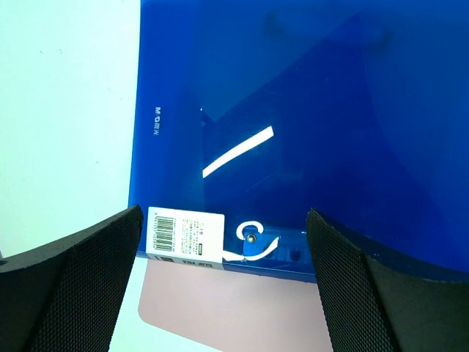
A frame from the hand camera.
lateral correction for the barcode label at pixel [184, 235] = Left
the barcode label at pixel [184, 235] approach depth from the fingertips = 1.5 inches
